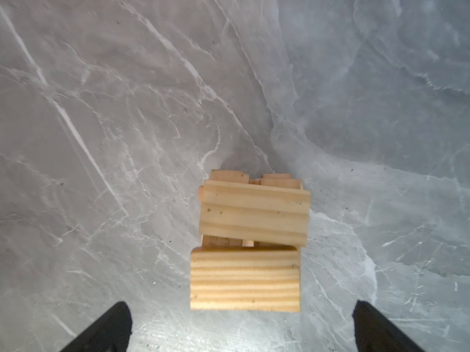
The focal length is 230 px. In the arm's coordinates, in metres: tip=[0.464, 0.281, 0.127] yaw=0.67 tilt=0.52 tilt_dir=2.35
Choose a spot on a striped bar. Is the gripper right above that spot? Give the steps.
Striped bar: pixel (245, 279)
Going straight down, the gripper lands at: (243, 279)
Offset right in the picture ≈ 0.001 m
Offset up in the picture ≈ 0.000 m
Picture right, in the arm's axes = (cos(yaw), sin(yaw)) = (cos(0.67), sin(0.67)) = (0.784, 0.621)
Picture up, in the arm's axes = (-sin(yaw), cos(yaw)) = (-0.621, 0.784)
Move = offset right × picture right + offset up × picture up = 0.001 × (0.784, 0.621) + 0.000 × (-0.621, 0.784) = (0.001, 0.001) m
Target = tip + move = (0.464, 0.281) + (0.001, 0.001) = (0.465, 0.282) m
Length of the move = √(0.001² + 0.001²) = 0.001 m
Lined up (within 0.02 m)? 0.001 < 0.02, so yes
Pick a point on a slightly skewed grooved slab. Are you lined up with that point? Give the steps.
Slightly skewed grooved slab: pixel (254, 216)
Going straight down, the gripper lands at: (243, 279)
Offset right in the picture ≈ 0.007 m
Offset up in the picture ≈ 0.036 m
Picture right, in the arm's axes = (cos(yaw), sin(yaw)) = (cos(0.67), sin(0.67)) = (0.784, 0.621)
Picture up, in the arm's axes = (-sin(yaw), cos(yaw)) = (-0.621, 0.784)
Move = offset right × picture right + offset up × picture up = 0.007 × (0.784, 0.621) + 0.036 × (-0.621, 0.784) = (-0.017, 0.033) m
Target = tip + move = (0.464, 0.281) + (-0.017, 0.033) = (0.447, 0.314) m
Length of the move = √((-0.017)² + 0.033²) = 0.037 m
Lined up (within 0.02 m)? 0.037 ≥ 0.02, so no
